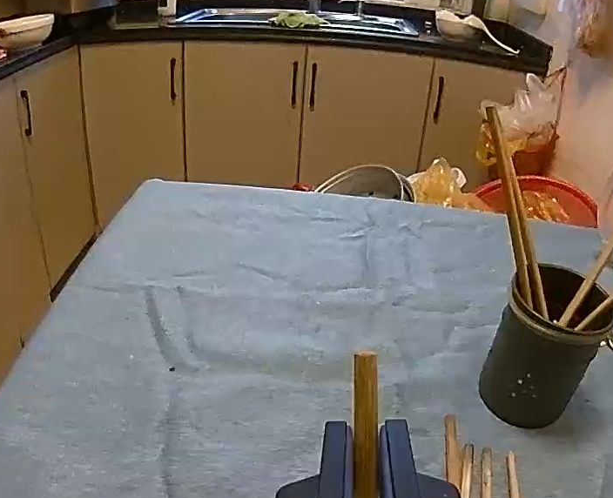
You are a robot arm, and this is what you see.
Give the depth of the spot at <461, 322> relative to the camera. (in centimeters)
46.8 cm.
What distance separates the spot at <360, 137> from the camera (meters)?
1.596 m.
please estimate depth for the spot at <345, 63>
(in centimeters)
148.2 cm.
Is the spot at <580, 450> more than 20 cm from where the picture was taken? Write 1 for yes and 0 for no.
1
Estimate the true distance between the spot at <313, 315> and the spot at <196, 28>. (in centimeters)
127.5 cm.
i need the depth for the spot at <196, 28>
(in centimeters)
146.6 cm.
